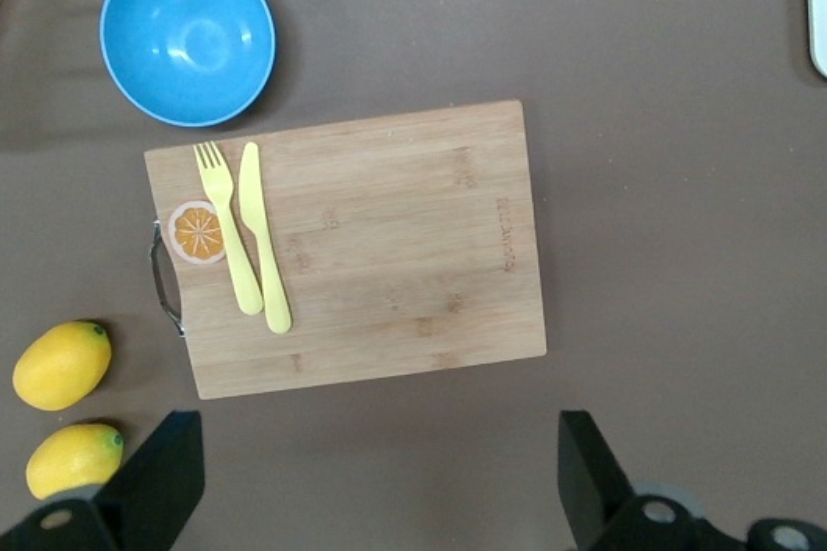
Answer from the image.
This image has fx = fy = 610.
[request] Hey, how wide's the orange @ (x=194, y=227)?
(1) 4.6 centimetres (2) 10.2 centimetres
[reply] (1) 4.6 centimetres
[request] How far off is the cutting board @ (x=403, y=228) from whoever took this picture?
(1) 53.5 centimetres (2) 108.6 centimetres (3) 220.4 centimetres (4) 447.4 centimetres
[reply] (1) 53.5 centimetres
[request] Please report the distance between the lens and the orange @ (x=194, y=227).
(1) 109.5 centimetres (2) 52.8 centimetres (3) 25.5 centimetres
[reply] (2) 52.8 centimetres
